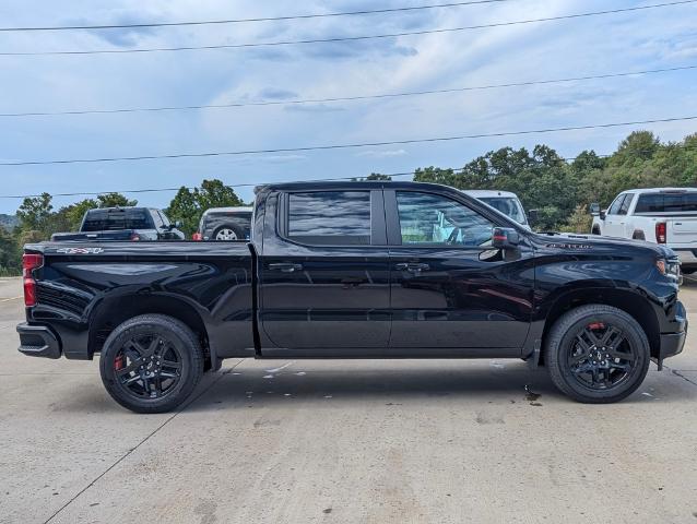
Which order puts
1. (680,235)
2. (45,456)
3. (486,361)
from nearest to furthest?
(45,456) → (486,361) → (680,235)

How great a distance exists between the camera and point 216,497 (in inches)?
157

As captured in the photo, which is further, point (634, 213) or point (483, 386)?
point (634, 213)

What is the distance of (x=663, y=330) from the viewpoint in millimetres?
5730

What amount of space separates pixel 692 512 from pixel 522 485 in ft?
2.98

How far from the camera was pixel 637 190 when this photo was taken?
1495 centimetres

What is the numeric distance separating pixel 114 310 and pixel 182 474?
2.02 m

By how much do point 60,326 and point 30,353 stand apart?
0.34 metres

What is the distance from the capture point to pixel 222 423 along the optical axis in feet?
17.9

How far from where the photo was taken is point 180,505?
3879 mm

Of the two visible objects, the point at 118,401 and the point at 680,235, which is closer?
the point at 118,401

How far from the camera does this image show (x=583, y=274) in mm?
5621

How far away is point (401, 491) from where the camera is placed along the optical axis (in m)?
4.00

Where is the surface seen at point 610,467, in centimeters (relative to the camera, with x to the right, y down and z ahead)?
(167, 132, 432)

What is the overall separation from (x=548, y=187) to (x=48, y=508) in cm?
3708

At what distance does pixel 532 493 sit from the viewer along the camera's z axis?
3.94 metres

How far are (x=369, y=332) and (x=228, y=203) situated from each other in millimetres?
33360

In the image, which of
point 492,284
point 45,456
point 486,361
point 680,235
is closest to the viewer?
point 45,456

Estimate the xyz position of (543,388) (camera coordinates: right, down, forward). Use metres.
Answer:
(1.84, 1.19, 6.37)

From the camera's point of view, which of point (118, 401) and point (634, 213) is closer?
point (118, 401)

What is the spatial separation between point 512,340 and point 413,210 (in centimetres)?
139

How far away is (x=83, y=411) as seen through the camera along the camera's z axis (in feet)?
19.5

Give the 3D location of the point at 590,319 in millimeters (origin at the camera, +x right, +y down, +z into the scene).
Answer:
(2022, 479, 5645)
